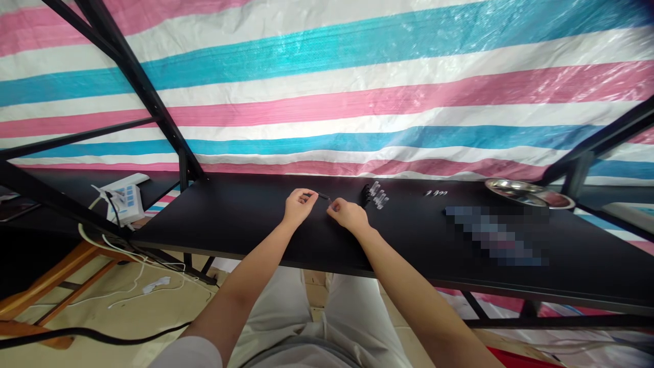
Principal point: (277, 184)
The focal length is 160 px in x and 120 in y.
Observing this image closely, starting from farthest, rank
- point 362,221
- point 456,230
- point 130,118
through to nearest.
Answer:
point 130,118, point 456,230, point 362,221

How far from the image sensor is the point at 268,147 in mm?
516

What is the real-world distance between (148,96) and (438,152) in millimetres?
853

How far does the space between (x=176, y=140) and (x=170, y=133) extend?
3.3 cm

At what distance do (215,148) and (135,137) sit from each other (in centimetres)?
31.8

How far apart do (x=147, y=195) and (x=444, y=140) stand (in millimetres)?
933

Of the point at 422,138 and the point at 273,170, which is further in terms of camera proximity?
the point at 273,170

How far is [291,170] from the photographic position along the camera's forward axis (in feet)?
1.973

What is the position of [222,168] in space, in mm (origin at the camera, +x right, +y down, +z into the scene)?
(-228, -88, 672)

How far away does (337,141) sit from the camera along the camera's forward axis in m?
0.486

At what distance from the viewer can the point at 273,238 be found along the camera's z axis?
0.331 metres

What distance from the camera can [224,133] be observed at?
0.505 m

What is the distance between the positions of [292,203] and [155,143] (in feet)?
2.086

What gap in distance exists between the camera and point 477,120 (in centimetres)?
37.9

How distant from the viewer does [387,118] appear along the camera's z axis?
1.332ft

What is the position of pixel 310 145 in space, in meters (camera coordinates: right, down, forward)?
(0.102, -0.163, 0.503)

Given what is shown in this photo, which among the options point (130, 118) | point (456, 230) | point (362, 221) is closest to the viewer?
point (362, 221)

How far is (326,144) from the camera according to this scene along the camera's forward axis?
50.0 cm

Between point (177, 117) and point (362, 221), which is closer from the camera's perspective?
point (362, 221)

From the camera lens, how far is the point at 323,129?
0.451 m

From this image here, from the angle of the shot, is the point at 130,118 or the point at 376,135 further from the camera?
the point at 130,118

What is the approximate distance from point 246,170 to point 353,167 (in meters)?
0.396

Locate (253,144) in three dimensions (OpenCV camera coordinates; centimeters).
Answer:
(-7.8, -16.8, 51.6)
